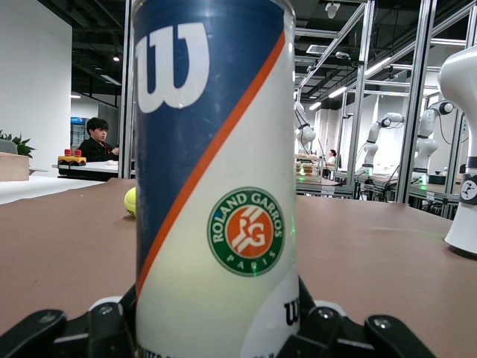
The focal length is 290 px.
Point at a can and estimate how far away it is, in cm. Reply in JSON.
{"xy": [218, 283], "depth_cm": 9.0}
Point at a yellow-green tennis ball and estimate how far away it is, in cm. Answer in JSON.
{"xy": [130, 198], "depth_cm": 59.5}
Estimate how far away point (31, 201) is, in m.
0.691
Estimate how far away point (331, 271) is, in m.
0.408
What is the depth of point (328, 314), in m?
0.111
